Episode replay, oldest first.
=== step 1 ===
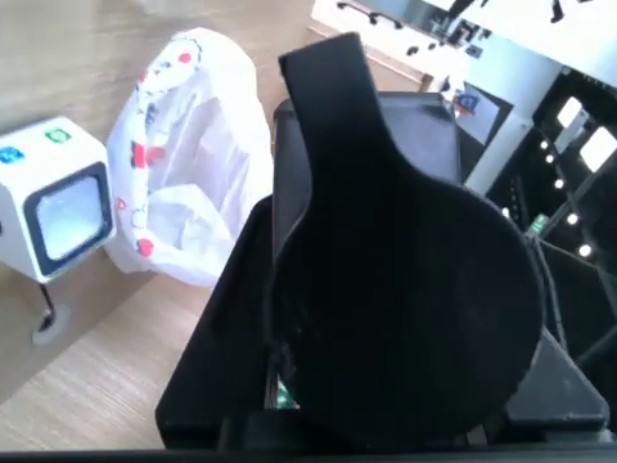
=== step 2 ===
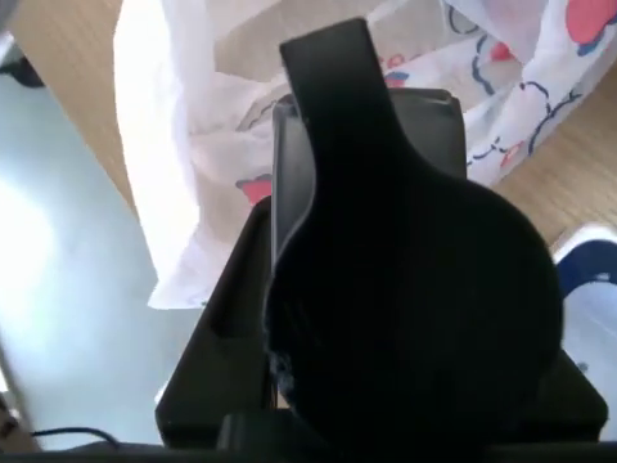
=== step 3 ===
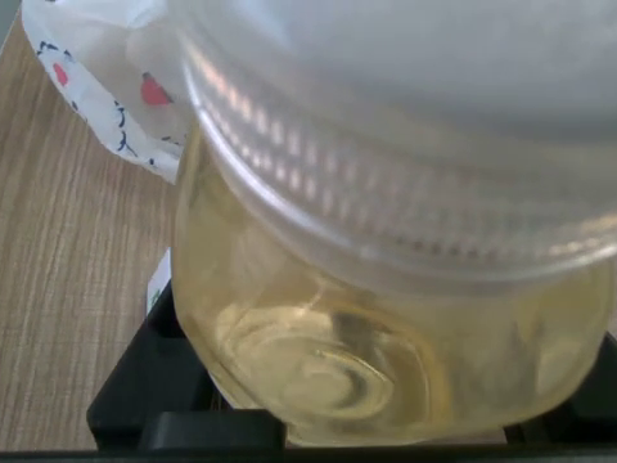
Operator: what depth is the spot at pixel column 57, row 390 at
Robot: 0.187 m.
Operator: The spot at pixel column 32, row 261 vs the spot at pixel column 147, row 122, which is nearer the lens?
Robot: The spot at pixel column 32, row 261.
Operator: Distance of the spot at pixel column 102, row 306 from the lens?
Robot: 0.216 m.
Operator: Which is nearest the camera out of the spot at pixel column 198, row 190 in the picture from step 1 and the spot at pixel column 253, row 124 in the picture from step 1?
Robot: The spot at pixel column 253, row 124 in the picture from step 1.
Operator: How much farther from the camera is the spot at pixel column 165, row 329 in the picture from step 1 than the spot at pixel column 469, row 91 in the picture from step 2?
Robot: 0.426 m.
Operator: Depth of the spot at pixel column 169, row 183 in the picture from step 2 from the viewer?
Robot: 0.223 m.
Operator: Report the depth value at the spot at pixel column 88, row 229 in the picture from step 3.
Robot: 0.236 m.
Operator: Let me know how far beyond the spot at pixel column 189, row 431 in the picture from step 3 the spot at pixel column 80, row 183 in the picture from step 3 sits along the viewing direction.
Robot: 0.187 m.
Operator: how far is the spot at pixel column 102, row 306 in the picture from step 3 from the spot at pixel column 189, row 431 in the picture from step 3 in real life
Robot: 0.177 m.
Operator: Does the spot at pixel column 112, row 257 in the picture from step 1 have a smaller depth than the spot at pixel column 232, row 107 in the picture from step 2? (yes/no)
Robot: No.
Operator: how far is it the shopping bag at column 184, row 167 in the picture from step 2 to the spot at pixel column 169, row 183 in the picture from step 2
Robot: 0.012 m.
